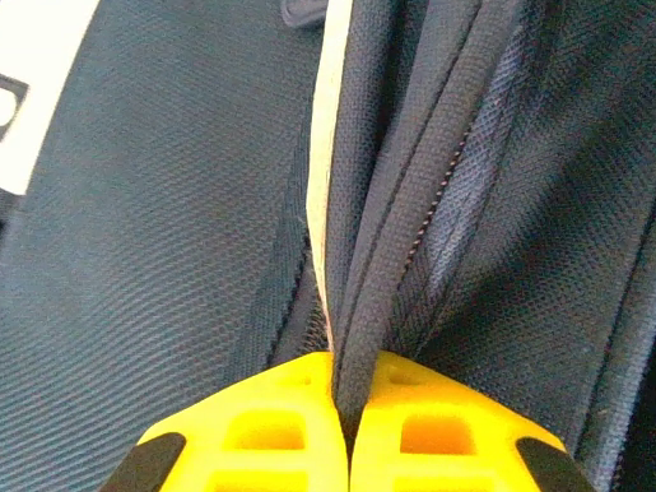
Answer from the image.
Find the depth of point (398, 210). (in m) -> 0.071
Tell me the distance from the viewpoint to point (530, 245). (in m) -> 0.098
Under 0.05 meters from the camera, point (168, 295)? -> no
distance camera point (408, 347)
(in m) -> 0.097
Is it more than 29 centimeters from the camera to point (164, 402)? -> no
